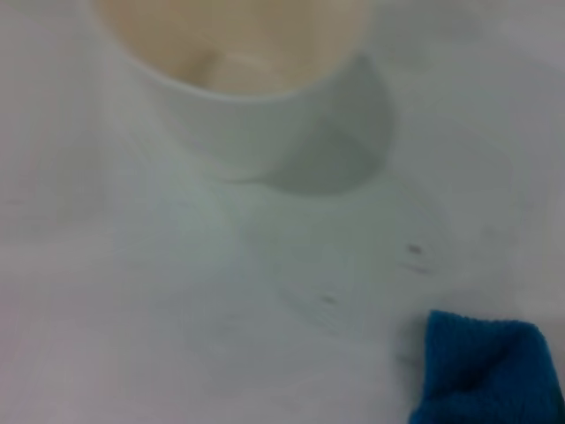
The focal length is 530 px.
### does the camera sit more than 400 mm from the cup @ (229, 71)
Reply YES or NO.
NO

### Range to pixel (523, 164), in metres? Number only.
0.236

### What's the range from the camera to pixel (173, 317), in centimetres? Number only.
20.1

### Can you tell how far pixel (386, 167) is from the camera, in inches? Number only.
9.0

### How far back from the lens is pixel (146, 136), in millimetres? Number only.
220

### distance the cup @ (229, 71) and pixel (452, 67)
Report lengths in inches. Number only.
4.0

